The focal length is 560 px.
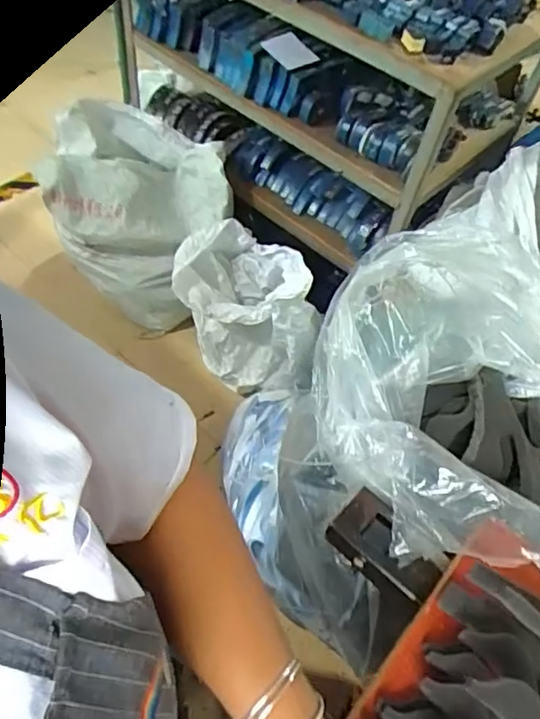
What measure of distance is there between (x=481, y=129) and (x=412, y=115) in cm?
25.4

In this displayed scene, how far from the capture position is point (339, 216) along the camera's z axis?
5.176 ft

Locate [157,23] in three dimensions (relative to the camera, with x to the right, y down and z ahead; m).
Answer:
(-0.280, -0.838, 1.386)

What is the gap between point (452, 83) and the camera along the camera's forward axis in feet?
3.652

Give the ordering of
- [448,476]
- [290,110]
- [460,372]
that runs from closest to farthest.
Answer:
[448,476] < [460,372] < [290,110]

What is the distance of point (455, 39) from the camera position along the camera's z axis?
113.3 cm

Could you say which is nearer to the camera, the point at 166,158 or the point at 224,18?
the point at 224,18

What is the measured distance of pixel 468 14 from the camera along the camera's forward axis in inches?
45.48

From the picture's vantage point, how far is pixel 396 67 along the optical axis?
3.646 ft

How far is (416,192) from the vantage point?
139.9 cm

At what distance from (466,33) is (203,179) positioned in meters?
0.679

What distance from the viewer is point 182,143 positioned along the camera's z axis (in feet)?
4.795

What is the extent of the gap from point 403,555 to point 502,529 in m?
0.103

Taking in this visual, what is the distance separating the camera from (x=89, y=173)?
1439 mm

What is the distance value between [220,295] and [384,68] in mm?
719

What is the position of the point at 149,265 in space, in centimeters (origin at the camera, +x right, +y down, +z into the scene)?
(-34.5, -26.7, 158.6)

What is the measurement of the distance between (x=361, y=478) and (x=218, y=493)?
0.246 metres

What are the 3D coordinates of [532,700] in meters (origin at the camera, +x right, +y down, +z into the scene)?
(0.186, 0.241, 0.393)

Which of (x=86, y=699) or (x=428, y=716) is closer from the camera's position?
(x=86, y=699)

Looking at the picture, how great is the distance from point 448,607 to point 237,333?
122.4 cm

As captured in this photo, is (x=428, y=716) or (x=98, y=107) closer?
(x=428, y=716)

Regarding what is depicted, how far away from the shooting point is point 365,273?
2.125ft

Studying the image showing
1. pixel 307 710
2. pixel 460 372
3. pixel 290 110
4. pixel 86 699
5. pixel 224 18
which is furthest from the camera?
pixel 290 110
